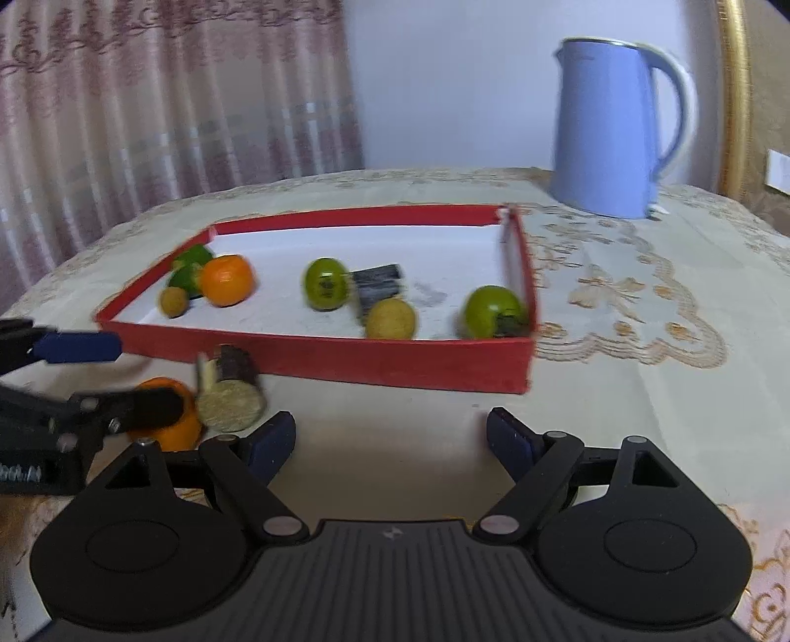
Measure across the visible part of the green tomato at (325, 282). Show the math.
True size ~ 3.6 cm
Endpoints: (325, 258), (325, 310)
Apparent size = 310 - 258 = 52 px
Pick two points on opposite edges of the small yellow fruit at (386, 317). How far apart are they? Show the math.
True size ~ 2.7 cm
Endpoints: (367, 317), (417, 319)
Apparent size = sqrt((417 - 367)**2 + (319 - 317)**2) = 50 px
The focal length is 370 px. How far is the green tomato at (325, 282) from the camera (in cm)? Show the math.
Depth = focal length * true size / apparent size = 370 * 3.6 / 52 = 25.6 cm
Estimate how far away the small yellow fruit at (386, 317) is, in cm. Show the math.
Depth = focal length * true size / apparent size = 370 * 2.7 / 50 = 20.0 cm
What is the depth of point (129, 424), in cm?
11.7
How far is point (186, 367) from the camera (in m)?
0.214
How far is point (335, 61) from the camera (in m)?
1.100
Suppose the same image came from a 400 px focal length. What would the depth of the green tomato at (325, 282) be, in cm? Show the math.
Depth = focal length * true size / apparent size = 400 * 3.6 / 52 = 27.7 cm
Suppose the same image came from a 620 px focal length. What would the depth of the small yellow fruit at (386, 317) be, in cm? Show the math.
Depth = focal length * true size / apparent size = 620 * 2.7 / 50 = 33.5 cm
